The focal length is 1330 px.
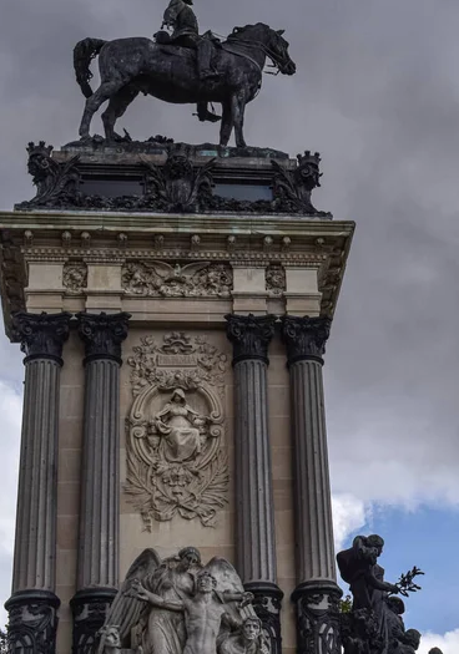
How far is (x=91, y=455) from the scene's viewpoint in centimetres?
2120

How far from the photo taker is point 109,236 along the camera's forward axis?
2274 cm

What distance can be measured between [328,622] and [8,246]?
27.7 ft

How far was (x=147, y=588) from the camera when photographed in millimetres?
18751

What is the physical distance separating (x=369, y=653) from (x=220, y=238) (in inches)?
290

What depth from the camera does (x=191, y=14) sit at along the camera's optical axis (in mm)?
26245

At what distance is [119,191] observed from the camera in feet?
78.0

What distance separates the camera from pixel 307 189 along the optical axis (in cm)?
2409

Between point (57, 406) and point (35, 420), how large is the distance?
52 cm

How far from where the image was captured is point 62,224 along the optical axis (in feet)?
74.2

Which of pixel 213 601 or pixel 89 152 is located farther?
pixel 89 152

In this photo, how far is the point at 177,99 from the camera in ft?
85.2

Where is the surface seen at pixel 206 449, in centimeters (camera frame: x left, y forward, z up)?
(38, 2185, -201)

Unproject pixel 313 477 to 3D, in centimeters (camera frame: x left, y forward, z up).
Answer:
(-136, 2146, -243)

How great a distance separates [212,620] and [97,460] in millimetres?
3975

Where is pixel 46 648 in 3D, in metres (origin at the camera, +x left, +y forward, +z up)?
(2.71, 19.71, -4.77)

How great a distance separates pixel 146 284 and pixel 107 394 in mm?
2224

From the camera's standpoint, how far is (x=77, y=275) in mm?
22816

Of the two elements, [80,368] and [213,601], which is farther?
[80,368]

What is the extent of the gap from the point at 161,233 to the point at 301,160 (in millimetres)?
3259

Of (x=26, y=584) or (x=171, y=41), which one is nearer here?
(x=26, y=584)
